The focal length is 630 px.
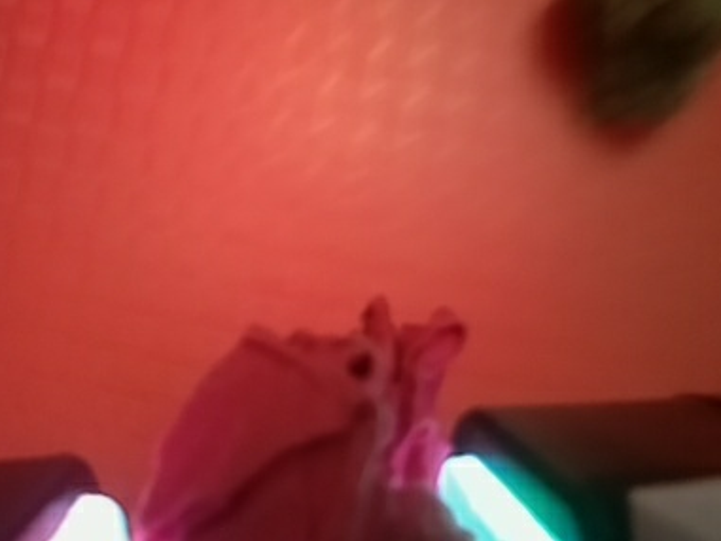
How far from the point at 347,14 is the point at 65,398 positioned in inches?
3.75

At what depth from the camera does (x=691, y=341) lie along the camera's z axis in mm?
127

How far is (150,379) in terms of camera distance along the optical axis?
0.12m

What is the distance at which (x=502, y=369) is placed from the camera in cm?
12.5

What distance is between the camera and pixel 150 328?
12.1 centimetres

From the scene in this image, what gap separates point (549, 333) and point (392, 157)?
0.04 meters

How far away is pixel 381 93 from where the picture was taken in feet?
0.40

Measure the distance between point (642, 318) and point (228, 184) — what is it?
0.08 metres

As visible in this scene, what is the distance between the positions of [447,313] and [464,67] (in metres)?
0.05

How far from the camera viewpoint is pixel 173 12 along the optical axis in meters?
0.12

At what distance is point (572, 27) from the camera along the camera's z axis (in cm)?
12.2

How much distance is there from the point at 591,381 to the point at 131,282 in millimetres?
92

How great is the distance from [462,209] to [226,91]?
51 mm

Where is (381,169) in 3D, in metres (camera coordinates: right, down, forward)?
(0.004, -0.020, 0.122)

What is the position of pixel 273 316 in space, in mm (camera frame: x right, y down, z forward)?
(-17, 9, 122)

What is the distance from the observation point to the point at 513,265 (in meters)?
0.12

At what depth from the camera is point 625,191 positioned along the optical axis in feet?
0.41

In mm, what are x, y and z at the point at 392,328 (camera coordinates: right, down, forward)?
(6, 11, 122)
